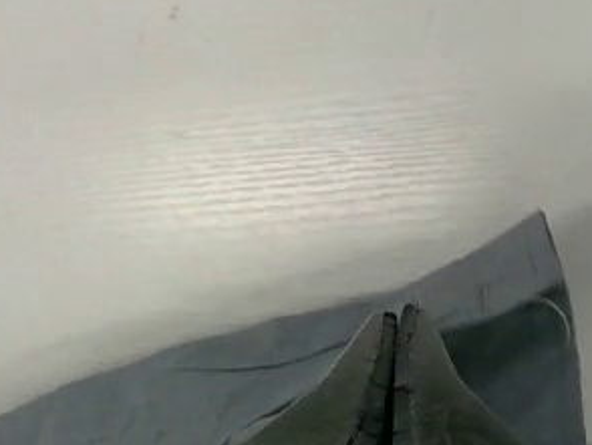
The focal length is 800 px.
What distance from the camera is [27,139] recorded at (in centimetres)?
36.4

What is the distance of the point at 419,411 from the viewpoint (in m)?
0.093

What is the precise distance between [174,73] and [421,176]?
0.111 meters

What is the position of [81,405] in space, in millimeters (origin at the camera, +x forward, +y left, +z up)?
(364, 92, -80)

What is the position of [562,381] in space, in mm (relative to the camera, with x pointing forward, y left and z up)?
(284, -99, -59)

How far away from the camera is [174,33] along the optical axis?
0.333 m

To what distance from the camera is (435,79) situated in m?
0.294

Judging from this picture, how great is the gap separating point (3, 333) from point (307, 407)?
0.311m

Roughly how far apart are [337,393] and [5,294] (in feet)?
1.002

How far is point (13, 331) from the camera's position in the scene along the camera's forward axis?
1.238 feet

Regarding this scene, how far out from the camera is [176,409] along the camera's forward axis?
34.7cm

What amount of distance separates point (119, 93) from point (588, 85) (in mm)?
190

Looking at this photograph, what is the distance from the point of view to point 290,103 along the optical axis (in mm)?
317

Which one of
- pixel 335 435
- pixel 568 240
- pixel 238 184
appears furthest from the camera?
pixel 238 184

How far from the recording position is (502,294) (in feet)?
0.949

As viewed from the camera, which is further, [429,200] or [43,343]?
[43,343]

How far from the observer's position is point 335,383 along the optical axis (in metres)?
0.106

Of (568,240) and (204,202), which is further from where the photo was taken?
(204,202)

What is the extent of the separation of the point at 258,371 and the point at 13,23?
0.181m

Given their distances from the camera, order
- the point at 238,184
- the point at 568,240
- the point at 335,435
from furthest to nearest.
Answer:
the point at 238,184 → the point at 568,240 → the point at 335,435

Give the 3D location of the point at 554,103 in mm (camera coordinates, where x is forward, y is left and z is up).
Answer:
(279, -94, 43)

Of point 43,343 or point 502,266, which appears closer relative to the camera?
point 502,266

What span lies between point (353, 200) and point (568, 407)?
0.114 metres
